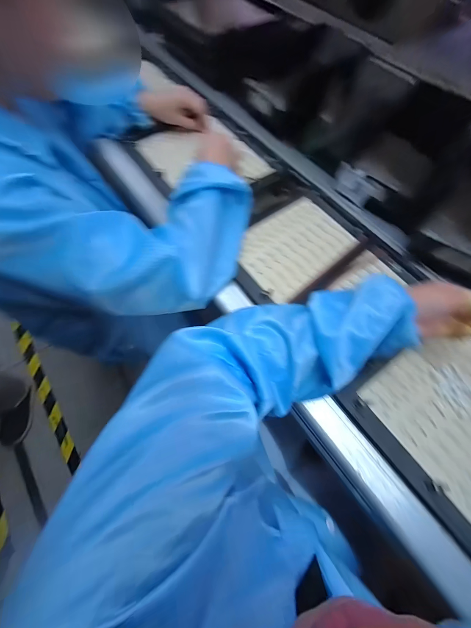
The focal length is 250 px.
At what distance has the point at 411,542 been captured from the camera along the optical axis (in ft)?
0.930

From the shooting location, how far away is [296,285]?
43.8cm

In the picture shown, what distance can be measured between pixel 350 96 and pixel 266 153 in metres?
0.206

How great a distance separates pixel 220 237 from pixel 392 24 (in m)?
0.531

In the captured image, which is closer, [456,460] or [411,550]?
[411,550]

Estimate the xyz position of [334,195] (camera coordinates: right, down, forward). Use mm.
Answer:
(202, -241, 509)

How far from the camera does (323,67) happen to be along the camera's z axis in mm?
550

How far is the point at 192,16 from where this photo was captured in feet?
2.560

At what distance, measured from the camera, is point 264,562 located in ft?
0.553

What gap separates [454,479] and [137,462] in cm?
38.9

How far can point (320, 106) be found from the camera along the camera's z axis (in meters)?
0.507

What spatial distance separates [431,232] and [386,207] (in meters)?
0.088

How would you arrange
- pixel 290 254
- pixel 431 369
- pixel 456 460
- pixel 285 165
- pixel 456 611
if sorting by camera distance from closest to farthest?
pixel 456 611 < pixel 456 460 < pixel 431 369 < pixel 290 254 < pixel 285 165

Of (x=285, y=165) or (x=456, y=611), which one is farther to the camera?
(x=285, y=165)

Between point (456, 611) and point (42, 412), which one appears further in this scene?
point (42, 412)

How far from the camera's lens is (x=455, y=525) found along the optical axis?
29.3 cm

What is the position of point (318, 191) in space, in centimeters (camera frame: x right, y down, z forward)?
(17.3, -25.5, 52.0)

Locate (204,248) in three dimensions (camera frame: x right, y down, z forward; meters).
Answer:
(-0.048, -0.102, 0.388)

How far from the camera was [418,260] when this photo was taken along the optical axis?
43.5cm

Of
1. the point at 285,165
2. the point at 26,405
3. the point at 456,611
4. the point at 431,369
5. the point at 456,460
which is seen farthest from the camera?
the point at 26,405

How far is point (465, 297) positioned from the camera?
0.957ft

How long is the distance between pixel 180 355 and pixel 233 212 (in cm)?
29.9

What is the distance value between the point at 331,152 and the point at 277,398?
1.641 ft
